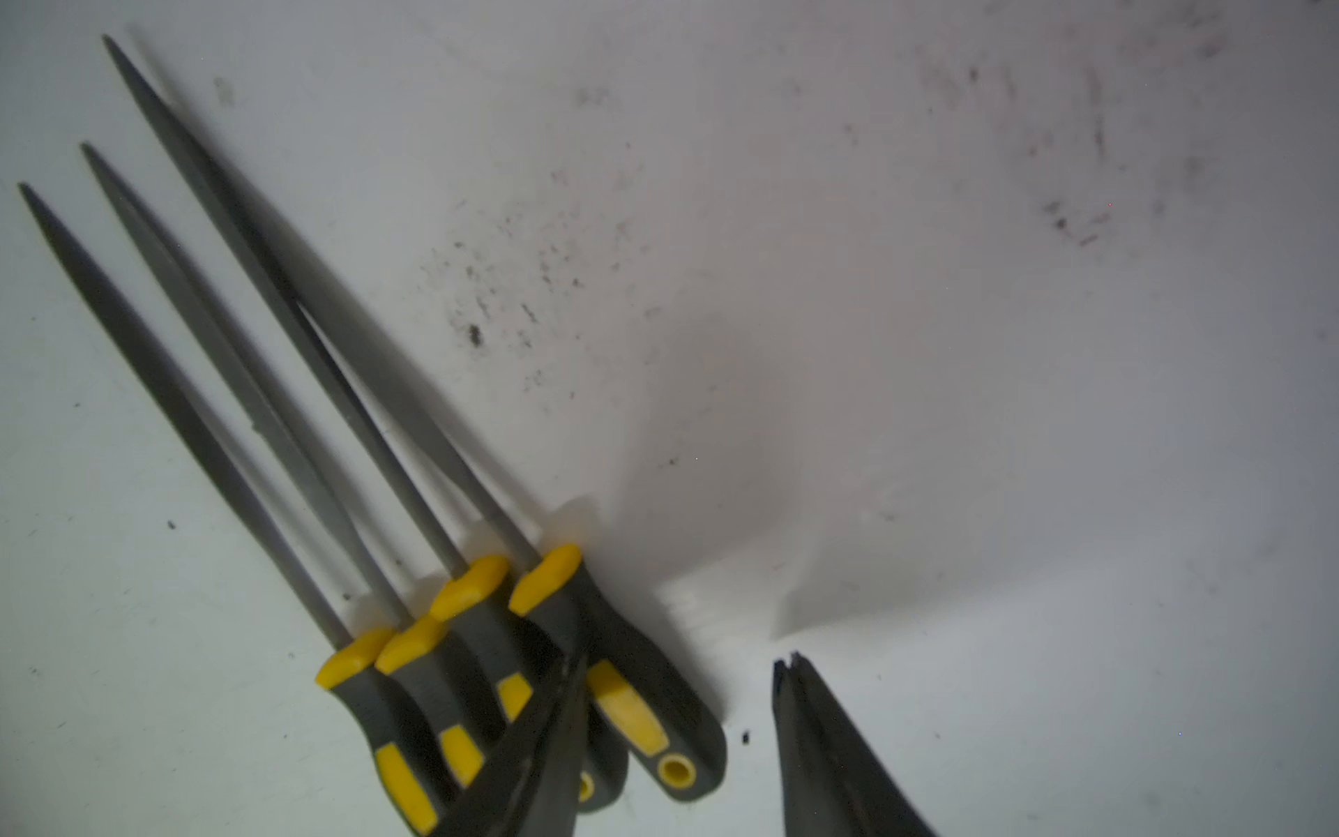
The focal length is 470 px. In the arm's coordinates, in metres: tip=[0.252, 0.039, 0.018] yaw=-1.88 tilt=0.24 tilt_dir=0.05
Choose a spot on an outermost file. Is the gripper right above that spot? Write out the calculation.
Outermost file: at (630, 703)
Spot straight below the gripper: (673, 676)
Offset right in the image ≈ -0.008 m
Offset up in the image ≈ -0.004 m
Image right, in the arm's axes = (cos(yaw), sin(yaw)) = (cos(-1.88), sin(-1.88)) = (-0.304, -0.953)
Image up, in the arm's axes = (-sin(yaw), cos(yaw)) = (0.953, -0.304)
Move = offset right · image right + offset up · image up = -0.008 · (-0.304, -0.953) + (-0.004) · (0.953, -0.304) = (-0.001, 0.009) m
Goal = tip + move = (0.252, 0.039) + (-0.001, 0.009) = (0.251, 0.048) m
Length of the move = √((-0.001)² + 0.009²) = 0.009 m
Lined up (within 0.02 m)? 0.009 < 0.02, so yes
